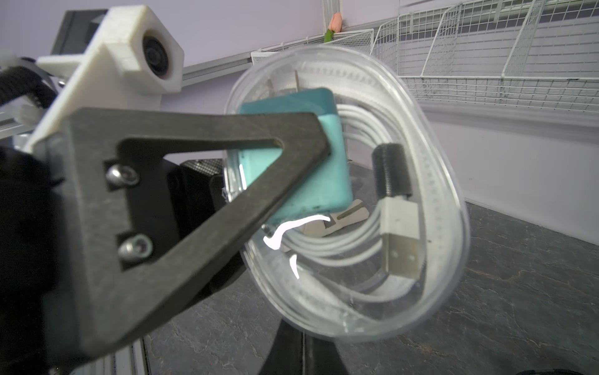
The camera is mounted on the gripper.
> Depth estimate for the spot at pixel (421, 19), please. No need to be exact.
44 centimetres
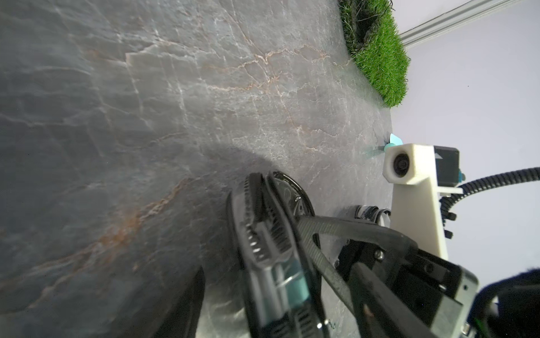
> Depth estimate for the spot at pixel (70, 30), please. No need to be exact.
8 centimetres
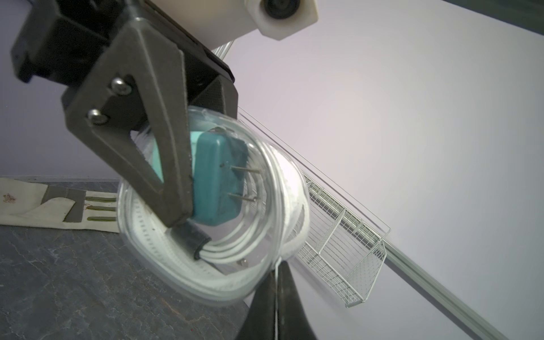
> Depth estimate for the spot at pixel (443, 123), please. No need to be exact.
44 centimetres
